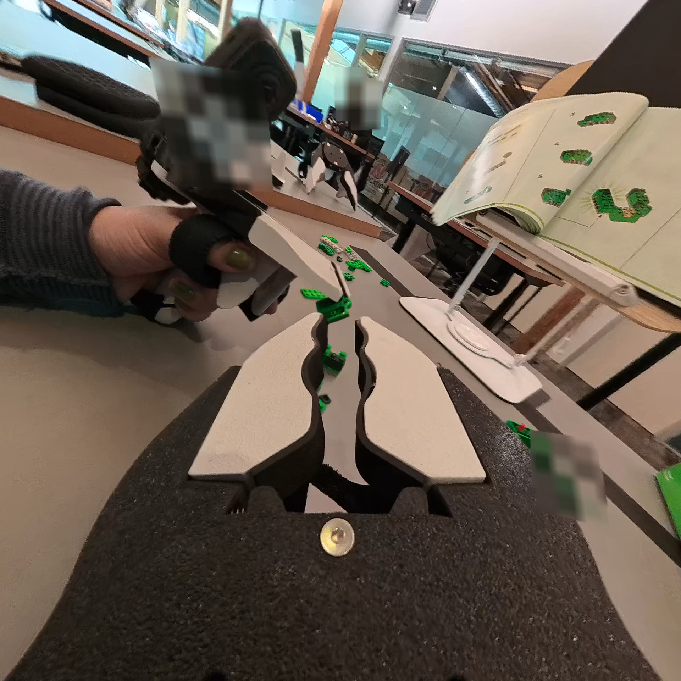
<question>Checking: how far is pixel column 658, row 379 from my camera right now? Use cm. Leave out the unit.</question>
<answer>265.0</answer>
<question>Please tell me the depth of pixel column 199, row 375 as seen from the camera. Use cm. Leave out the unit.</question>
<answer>19.2</answer>
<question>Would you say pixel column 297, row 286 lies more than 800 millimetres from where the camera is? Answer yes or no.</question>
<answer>No.</answer>
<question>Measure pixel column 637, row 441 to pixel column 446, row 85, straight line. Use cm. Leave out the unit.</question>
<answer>495.9</answer>
